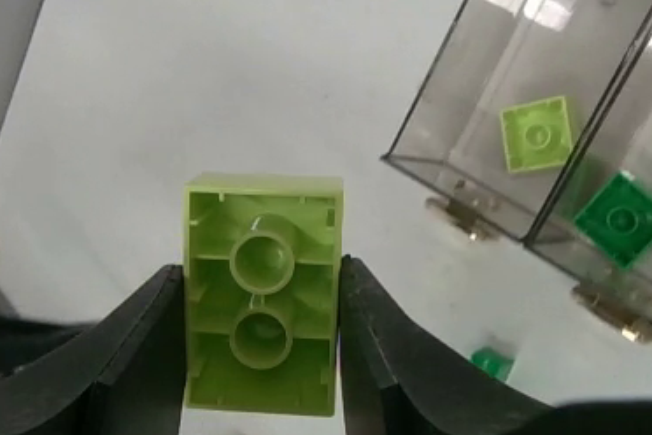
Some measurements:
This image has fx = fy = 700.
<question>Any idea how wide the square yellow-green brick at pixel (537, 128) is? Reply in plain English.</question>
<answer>Approximately 3.1 cm.</answer>
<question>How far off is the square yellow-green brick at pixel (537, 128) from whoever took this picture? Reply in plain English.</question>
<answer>The depth is 32.8 cm.</answer>
